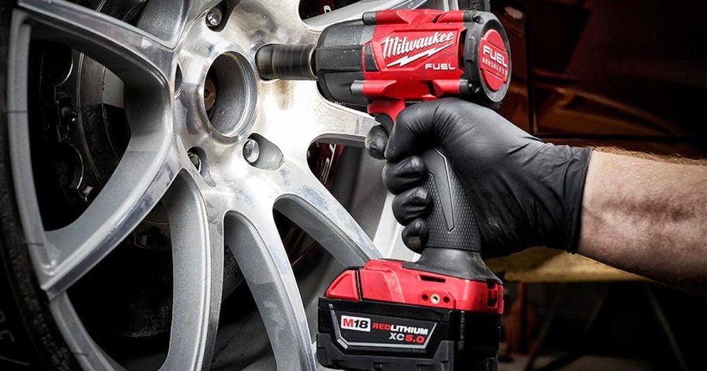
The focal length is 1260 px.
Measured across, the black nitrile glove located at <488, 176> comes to four inches.
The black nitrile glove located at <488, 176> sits thirty-six inches from the camera.
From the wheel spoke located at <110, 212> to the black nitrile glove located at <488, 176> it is eleven inches.
